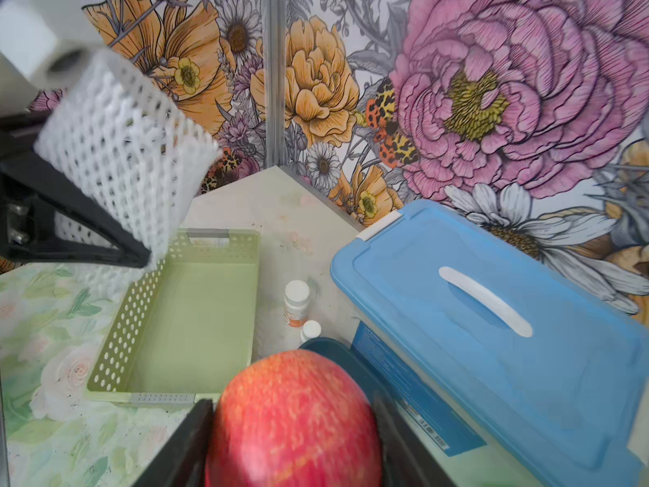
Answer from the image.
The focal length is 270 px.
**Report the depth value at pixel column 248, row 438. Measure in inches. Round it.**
3 in

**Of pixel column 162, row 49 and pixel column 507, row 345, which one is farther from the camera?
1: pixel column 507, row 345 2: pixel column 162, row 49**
2

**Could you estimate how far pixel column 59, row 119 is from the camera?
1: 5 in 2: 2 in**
1

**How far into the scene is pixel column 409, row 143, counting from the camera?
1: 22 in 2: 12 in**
1

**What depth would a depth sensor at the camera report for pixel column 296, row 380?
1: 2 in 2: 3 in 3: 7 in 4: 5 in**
2

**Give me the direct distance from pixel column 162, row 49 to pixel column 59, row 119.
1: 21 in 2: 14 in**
1

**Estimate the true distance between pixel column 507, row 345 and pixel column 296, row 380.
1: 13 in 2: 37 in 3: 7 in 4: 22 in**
1

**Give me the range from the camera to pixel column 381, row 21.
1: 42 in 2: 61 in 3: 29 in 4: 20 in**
4

